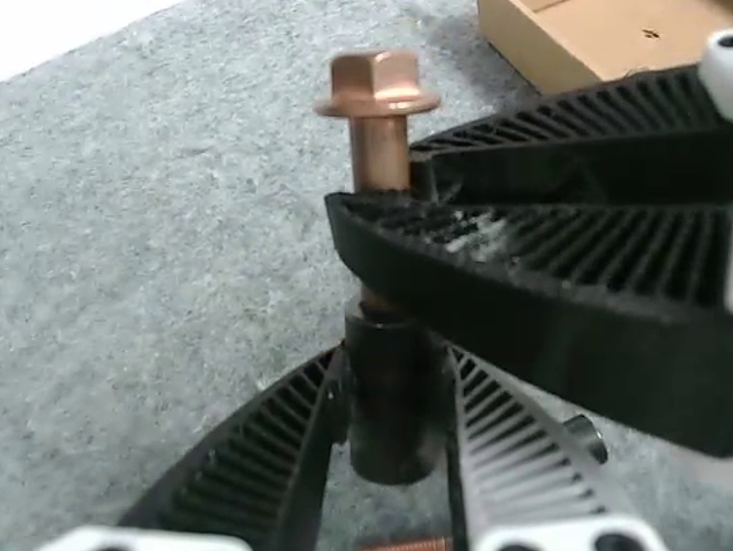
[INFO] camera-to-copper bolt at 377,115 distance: 3.8in
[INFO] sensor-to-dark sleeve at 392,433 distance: 4.7in
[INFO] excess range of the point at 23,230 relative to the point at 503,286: 10.1in
